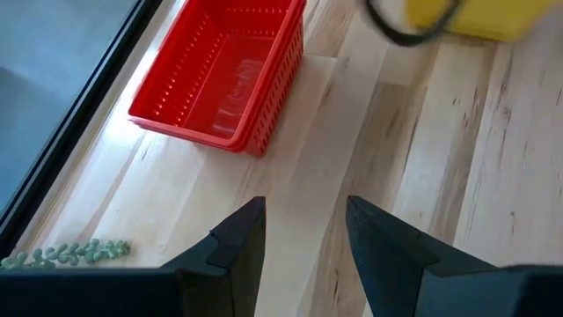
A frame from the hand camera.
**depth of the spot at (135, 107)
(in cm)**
Around 24.2 centimeters

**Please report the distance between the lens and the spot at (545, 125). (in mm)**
Around 212 millimeters

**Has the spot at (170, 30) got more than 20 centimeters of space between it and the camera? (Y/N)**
Y

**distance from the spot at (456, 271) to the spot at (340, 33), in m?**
Around 0.288 meters

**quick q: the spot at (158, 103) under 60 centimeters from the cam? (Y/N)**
Y

